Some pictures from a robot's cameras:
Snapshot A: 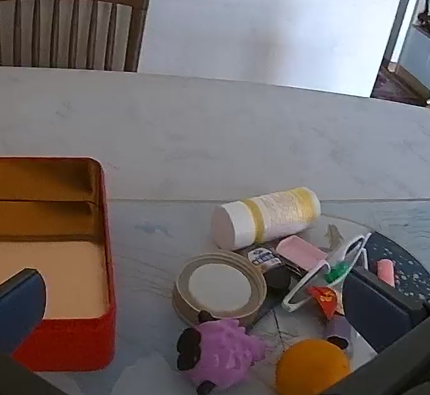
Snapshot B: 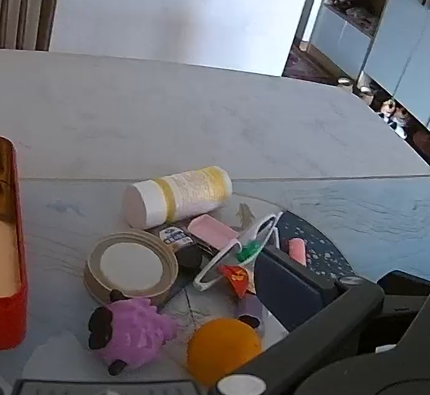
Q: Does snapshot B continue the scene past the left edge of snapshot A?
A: no
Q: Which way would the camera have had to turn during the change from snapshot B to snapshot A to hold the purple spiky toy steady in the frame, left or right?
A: right
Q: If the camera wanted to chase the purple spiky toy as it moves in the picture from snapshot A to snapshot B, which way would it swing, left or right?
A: left
